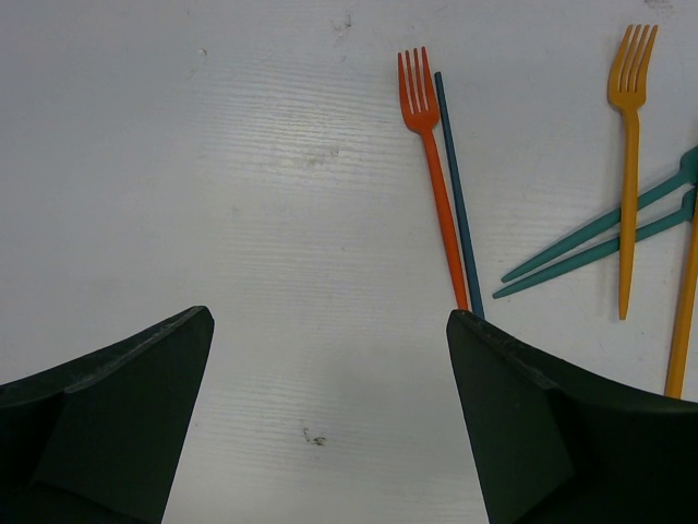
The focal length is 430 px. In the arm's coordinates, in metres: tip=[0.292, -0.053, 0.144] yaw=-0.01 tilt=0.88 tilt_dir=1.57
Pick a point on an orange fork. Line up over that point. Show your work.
Orange fork: pixel (420, 108)
Spot straight below the gripper: (340, 293)
Offset right in the picture ≈ 0.051 m
Offset up in the picture ≈ 0.118 m
Picture right, in the arm's axes = (cos(yaw), sin(yaw)) = (cos(-0.01), sin(-0.01)) = (1.000, -0.010)
Picture up, in the arm's axes = (-sin(yaw), cos(yaw)) = (0.010, 1.000)
Move = offset right × picture right + offset up × picture up = 0.051 × (1.000, -0.010) + 0.118 × (0.010, 1.000) = (0.052, 0.117) m
New position = tip + move = (0.292, -0.053) + (0.052, 0.117) = (0.344, 0.064) m
Length of the move = √(0.052² + 0.117²) = 0.128 m
Already lined up (within 0.02 m)? 0.128 ≥ 0.02, so no
